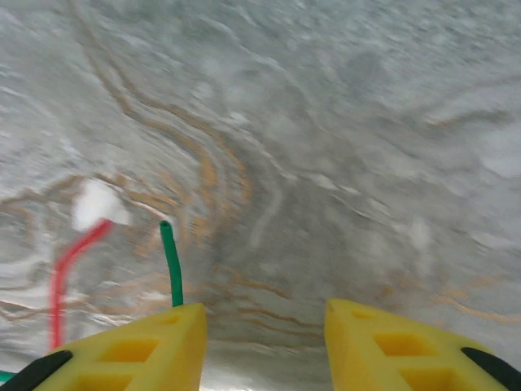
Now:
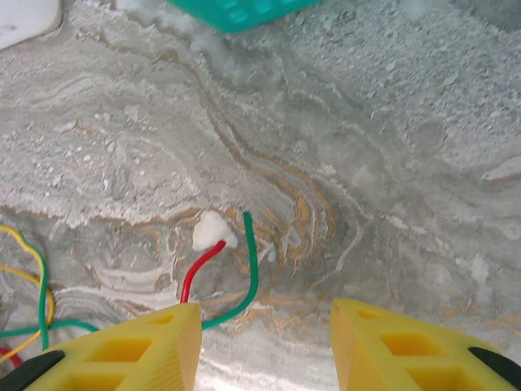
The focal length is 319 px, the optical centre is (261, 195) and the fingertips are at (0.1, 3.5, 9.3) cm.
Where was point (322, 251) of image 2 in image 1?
[232, 222]
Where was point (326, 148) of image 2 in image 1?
[236, 91]
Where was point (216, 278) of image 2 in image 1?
[104, 265]
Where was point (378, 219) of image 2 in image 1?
[299, 179]
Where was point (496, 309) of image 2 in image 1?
[438, 282]
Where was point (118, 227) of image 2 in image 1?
out of view
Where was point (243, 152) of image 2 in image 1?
[132, 101]
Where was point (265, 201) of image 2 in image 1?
[162, 163]
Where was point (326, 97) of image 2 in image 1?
[234, 24]
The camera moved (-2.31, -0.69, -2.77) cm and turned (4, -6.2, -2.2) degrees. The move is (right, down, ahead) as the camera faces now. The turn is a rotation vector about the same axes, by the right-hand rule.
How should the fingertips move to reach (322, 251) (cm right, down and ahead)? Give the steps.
Match in image 1: (232, 222)
Lens distortion: small
With the camera's turn undone = (232, 222) rotated by (-4, 6.2, 2.2) degrees = (265, 244)
Shift in x = 265 - 322 = -57 px
Pixels from centre = 265 - 261 = 4 px
Depth = (focal length × move right - pixels from centre × move ahead) / shift = (319 × (-2.31) - 4 × (-2.77)) / (-57) = (-736.89 - (-11.08)) / (-57) = -725.81 / (-57) = 12.7 cm
Right of the camera = (x - centre x) × depth / focal length = (322 - 261) × 12.7 / 319 = 2.4 cm
Down from the camera = (y - centre y) × depth / focal length = (251 - 195) × 12.7 / 319 = 2.2 cm
From the fingertips = (right, down, depth) - fingertips = (2.4, 2.2, 12.7) - (0.1, 3.5, 9.3) = (2.3, -1.3, 3.4) cm
If I closed now, would that point be between the fingertips? no
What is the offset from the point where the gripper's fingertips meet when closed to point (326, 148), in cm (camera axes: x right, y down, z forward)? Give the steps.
Match in image 1: (236, 91)
Lens distortion: small
With the camera's turn undone = (236, 91) rotated by (-4, 6.2, 2.2) degrees = (274, 115)
Shift in x = 274 - 326 = -52 px
Pixels from centre = 274 - 261 = 13 px
Depth = (focal length × move right - pixels from centre × move ahead) / shift = (319 × (-2.31) - 13 × (-2.77)) / (-52) = (-736.89 - (-36.01)) / (-52) = -700.88 / (-52) = 13.5 cm
Right of the camera = (x - centre x) × depth / focal length = (326 - 261) × 13.5 / 319 = 2.8 cm
Down from the camera = (y - centre y) × depth / focal length = (148 - 195) × 13.5 / 319 = -2.0 cm
From the fingertips = (right, down, depth) - fingertips = (2.8, -2.0, 13.5) - (0.1, 3.5, 9.3) = (2.7, -5.5, 4.2) cm
If I closed now, would that point be between the fingertips? no
